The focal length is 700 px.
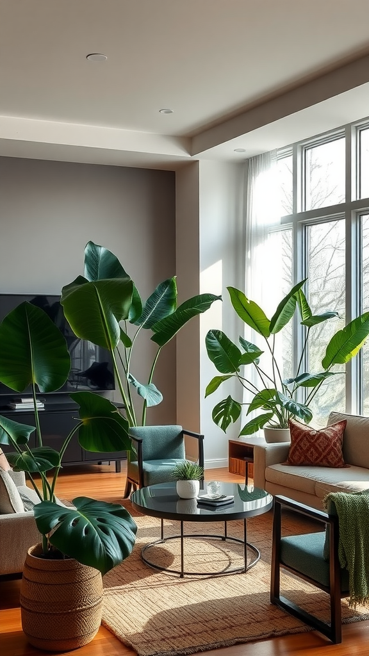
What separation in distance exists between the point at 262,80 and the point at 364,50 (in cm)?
89

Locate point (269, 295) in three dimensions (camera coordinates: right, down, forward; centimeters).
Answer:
(85, -33, 698)

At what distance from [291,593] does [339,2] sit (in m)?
3.37

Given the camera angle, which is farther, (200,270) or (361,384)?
(200,270)

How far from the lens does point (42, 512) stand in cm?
280

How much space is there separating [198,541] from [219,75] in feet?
11.2

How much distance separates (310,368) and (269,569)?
2859 millimetres

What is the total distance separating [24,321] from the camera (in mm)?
3029

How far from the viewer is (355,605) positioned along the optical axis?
316cm

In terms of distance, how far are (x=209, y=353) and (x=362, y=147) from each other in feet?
7.26

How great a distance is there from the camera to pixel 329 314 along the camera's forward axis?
570 centimetres

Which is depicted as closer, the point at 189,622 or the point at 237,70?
the point at 189,622

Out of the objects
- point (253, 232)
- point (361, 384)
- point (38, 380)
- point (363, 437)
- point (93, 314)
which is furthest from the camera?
point (253, 232)

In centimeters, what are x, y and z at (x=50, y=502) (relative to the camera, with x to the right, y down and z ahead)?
(-57, 74, 296)

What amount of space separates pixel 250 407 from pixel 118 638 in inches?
121

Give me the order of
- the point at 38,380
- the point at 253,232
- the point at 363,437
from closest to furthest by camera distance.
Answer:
the point at 38,380 → the point at 363,437 → the point at 253,232

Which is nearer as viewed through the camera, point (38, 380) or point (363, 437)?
point (38, 380)

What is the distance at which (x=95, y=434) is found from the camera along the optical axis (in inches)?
121

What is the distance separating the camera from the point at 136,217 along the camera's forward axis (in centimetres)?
777

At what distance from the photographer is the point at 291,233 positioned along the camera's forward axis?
6.94 meters

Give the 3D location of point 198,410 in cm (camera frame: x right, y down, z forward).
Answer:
(15, 86, 729)

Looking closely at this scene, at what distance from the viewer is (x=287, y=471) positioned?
504cm

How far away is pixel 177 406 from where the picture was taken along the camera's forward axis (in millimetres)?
7793
